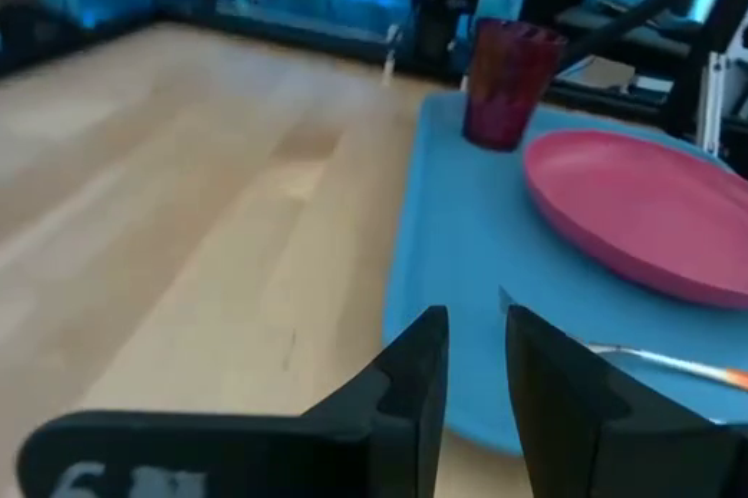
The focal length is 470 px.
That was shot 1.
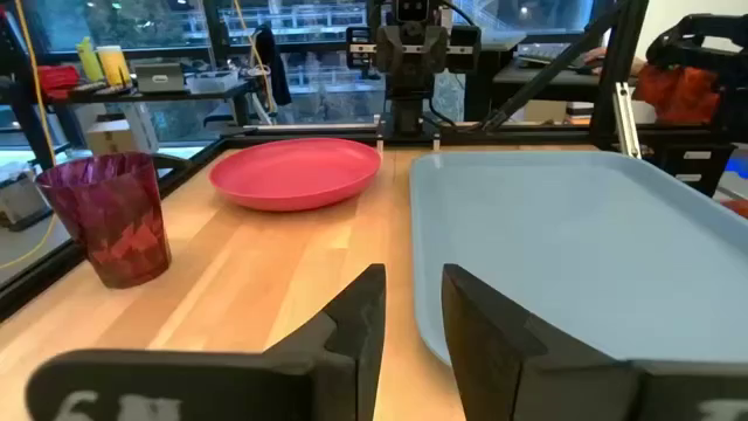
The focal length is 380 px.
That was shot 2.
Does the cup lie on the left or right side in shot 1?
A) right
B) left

A

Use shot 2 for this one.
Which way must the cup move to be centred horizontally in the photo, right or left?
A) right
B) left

A

